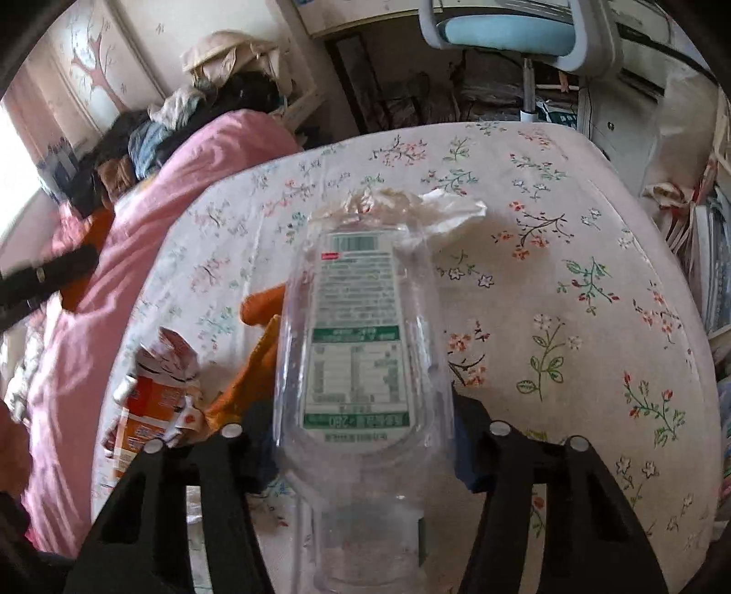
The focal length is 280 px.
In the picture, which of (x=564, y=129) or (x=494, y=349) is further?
(x=564, y=129)

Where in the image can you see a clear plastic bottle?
(359, 338)

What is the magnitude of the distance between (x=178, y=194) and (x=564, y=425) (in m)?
0.495

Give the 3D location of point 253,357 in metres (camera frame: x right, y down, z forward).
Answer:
(-0.057, 0.026, 0.133)

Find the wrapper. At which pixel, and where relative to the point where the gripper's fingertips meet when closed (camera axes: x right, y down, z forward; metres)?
(158, 393), offset (-0.147, 0.024, 0.022)

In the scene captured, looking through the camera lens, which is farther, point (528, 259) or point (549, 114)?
point (549, 114)

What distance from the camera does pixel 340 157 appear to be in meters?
0.258

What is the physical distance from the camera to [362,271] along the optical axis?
0.109 m

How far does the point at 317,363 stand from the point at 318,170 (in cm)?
23.4

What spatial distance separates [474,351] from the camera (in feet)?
0.422

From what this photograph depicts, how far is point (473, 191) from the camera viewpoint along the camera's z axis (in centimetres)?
18.6

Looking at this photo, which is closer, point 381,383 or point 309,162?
point 381,383

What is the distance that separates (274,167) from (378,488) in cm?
32.7

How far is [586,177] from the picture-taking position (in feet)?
0.527

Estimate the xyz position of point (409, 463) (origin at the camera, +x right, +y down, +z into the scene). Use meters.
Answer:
(0.013, 0.046, 0.073)

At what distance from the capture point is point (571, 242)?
0.140 metres

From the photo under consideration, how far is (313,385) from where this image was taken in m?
0.083

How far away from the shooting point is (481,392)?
0.118 meters

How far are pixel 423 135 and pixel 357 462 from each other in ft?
0.923
